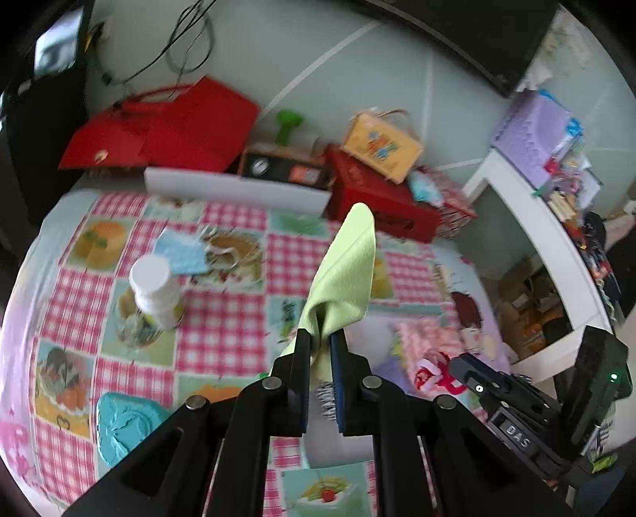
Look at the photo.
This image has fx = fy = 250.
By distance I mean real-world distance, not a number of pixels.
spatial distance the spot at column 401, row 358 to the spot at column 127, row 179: 77 cm.
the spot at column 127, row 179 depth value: 48 cm.
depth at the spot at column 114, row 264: 29 cm.
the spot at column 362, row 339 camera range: 37 cm.
